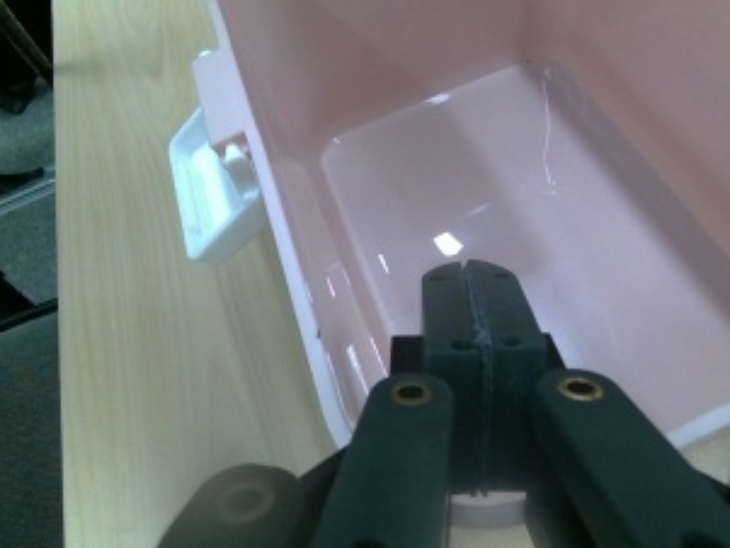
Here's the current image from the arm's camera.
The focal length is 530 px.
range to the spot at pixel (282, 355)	0.23 metres.
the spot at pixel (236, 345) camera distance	0.24 metres.
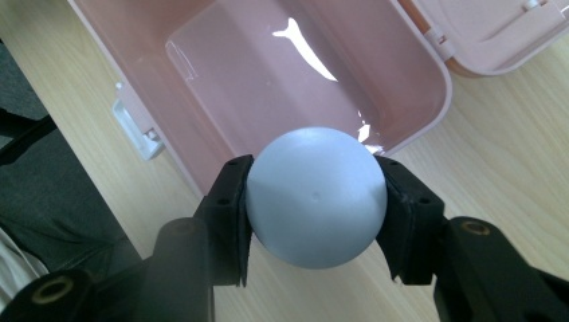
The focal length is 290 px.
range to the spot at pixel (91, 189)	0.39 metres.
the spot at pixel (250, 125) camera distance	0.30 metres.
